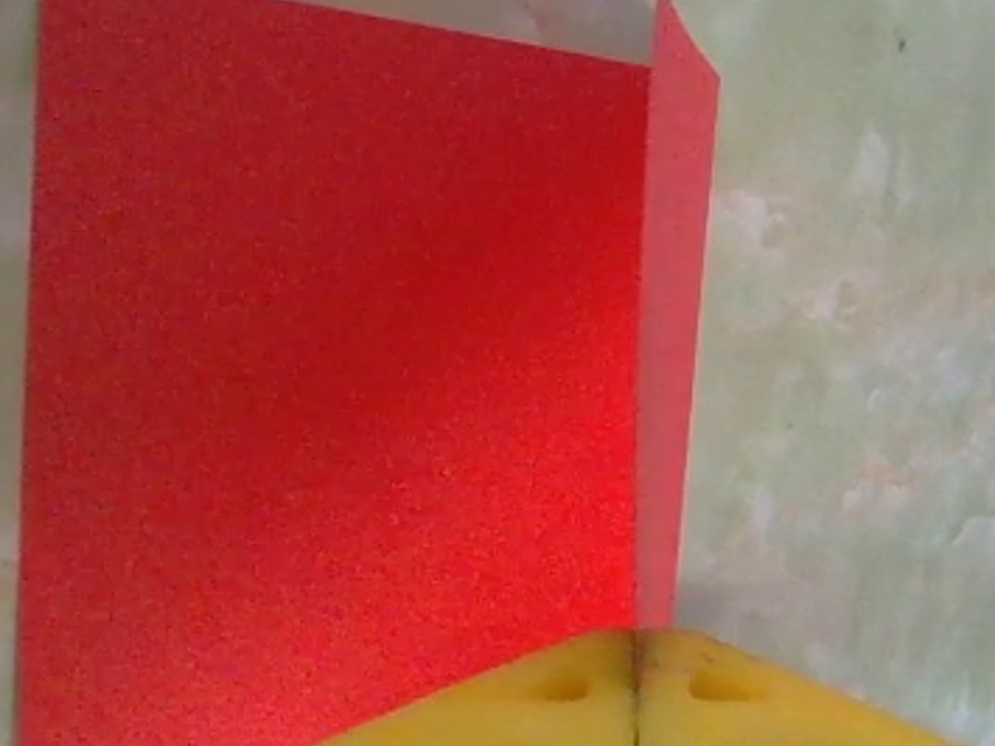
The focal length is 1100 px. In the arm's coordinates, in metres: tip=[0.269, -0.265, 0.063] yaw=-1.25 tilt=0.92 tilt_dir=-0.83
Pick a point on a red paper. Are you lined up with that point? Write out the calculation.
Red paper: at (360, 256)
Where the gripper would land, going straight down: (315, 485)
Offset right in the image ≈ 0.008 m
Offset up in the image ≈ 0.026 m
Image right, in the arm's axes = (cos(yaw), sin(yaw)) = (cos(-1.25), sin(-1.25)) = (0.315, -0.949)
Image up, in the arm's axes = (-sin(yaw), cos(yaw)) = (0.949, 0.315)
Move = offset right × image right + offset up × image up = 0.008 × (0.315, -0.949) + 0.026 × (0.949, 0.315) = (0.027, 0.001) m
Target = tip + move = (0.269, -0.265) + (0.027, 0.001) = (0.296, -0.264) m
Distance to move = √(0.027² + 0.001²) = 0.027 m
Lined up (within 0.02 m)? 0.027 ≥ 0.02, so no
